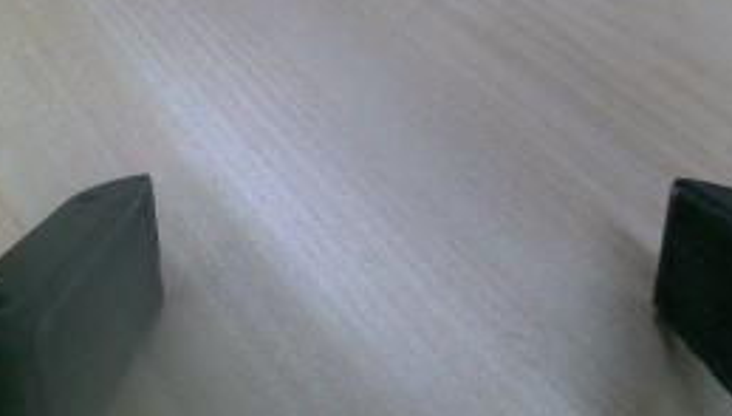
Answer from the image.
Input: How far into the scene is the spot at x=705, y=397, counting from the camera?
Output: 9.8 cm.
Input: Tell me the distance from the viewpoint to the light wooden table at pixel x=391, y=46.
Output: 12.6 cm.
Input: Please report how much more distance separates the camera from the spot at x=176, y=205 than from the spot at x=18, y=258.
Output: 4.3 cm.
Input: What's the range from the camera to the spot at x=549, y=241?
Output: 10.9 cm.
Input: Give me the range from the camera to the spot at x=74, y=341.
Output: 6.6 cm.
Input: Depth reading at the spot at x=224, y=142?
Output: 11.6 cm.
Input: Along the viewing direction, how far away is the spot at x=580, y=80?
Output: 12.3 cm.
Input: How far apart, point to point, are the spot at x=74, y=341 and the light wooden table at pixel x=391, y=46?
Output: 8.5 cm.
